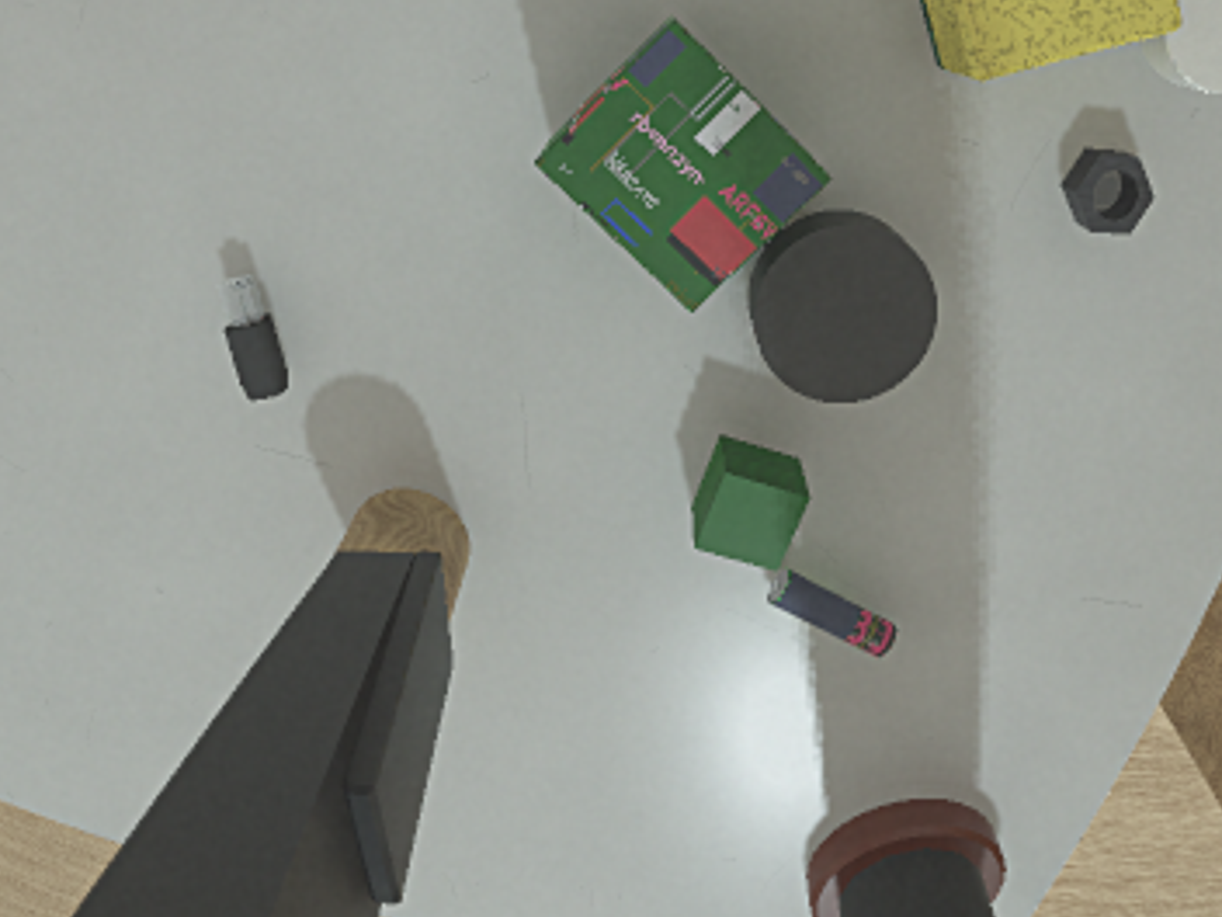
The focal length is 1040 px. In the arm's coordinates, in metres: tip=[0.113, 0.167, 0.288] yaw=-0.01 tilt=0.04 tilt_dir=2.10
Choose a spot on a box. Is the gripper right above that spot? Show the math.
Box: pixel (682, 164)
Going straight down, the gripper lands at: (743, 189)
Offset right in the image ~ -0.016 m
Offset up in the image ~ 0.007 m
Image right, in the arm's axes = (cos(yaw), sin(yaw)) = (cos(-0.01), sin(-0.01)) = (1.000, -0.010)
Image up, in the arm's axes = (-sin(yaw), cos(yaw)) = (0.010, 1.000)
Move = offset right * image right + offset up * image up = -0.016 * (1.000, -0.010) + 0.007 * (0.010, 1.000) = (-0.016, 0.007) m
New position = tip + move = (0.113, 0.167) + (-0.016, 0.007) = (0.097, 0.174) m
Distance to move = sqrt((-0.016)**2 + 0.007**2) = 0.017 m
Lined up (within 0.02 m)? 0.017 < 0.02, so yes
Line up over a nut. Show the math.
Nut: pixel (1126, 203)
Going straight down, the gripper lands at: (743, 189)
Offset right in the image ~ 0.133 m
Offset up in the image ~ -0.010 m
Image right, in the arm's axes = (cos(yaw), sin(yaw)) = (cos(-0.01), sin(-0.01)) = (1.000, -0.010)
Image up, in the arm's axes = (-sin(yaw), cos(yaw)) = (0.010, 1.000)
Move = offset right * image right + offset up * image up = 0.133 * (1.000, -0.010) + (-0.010) * (0.010, 1.000) = (0.133, -0.011) m
New position = tip + move = (0.113, 0.167) + (0.133, -0.011) = (0.246, 0.156) m
Distance to move = sqrt(0.133**2 + (-0.011)**2) = 0.133 m
Lined up before moving (within 0.02 m)? 0.133 >= 0.02, so no
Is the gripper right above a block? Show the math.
Block: pixel (748, 505)
Going straight down, the gripper lands at: (743, 189)
Offset right in the image ~ 0.006 m
Offset up in the image ~ -0.106 m
Image right, in the arm's axes = (cos(yaw), sin(yaw)) = (cos(-0.01), sin(-0.01)) = (1.000, -0.010)
Image up, in the arm's axes = (-sin(yaw), cos(yaw)) = (0.010, 1.000)
Move = offset right * image right + offset up * image up = 0.006 * (1.000, -0.010) + (-0.106) * (0.010, 1.000) = (0.005, -0.106) m
New position = tip + move = (0.113, 0.167) + (0.005, -0.106) = (0.118, 0.061) m
Distance to move = sqrt(0.005**2 + (-0.106)**2) = 0.106 m
Lined up (within 0.02 m)? 0.106 >= 0.02, so no
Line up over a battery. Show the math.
Battery: pixel (831, 613)
Going straight down, the gripper lands at: (743, 189)
Offset right in the image ~ 0.041 m
Offset up in the image ~ -0.160 m
Image right, in the arm's axes = (cos(yaw), sin(yaw)) = (cos(-0.01), sin(-0.01)) = (1.000, -0.010)
Image up, in the arm's axes = (-sin(yaw), cos(yaw)) = (0.010, 1.000)
Move = offset right * image right + offset up * image up = 0.041 * (1.000, -0.010) + (-0.160) * (0.010, 1.000) = (0.039, -0.160) m
New position = tip + move = (0.113, 0.167) + (0.039, -0.160) = (0.152, 0.007) m
Distance to move = sqrt(0.039**2 + (-0.160)**2) = 0.165 m
Lined up before moving (within 0.02 m)? 0.165 >= 0.02, so no
